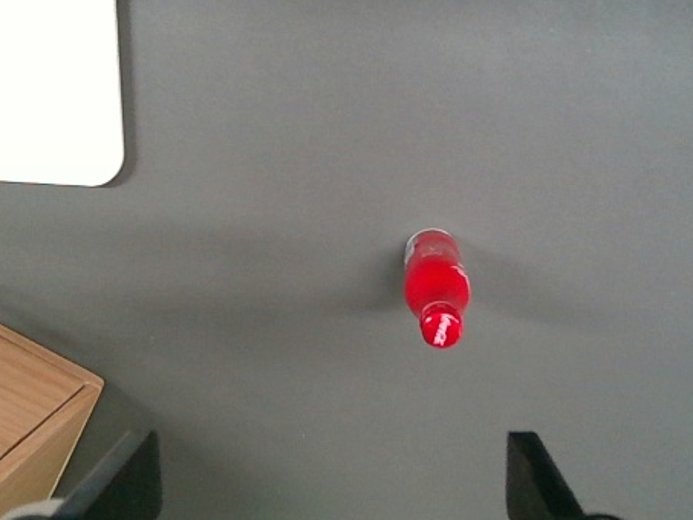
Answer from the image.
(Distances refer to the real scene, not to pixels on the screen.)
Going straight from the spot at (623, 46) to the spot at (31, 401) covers 64.0 centimeters.
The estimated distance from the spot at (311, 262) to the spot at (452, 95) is 21.0 centimeters.
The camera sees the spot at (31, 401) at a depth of 57.2 centimeters.
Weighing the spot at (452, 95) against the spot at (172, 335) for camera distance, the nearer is the spot at (452, 95).
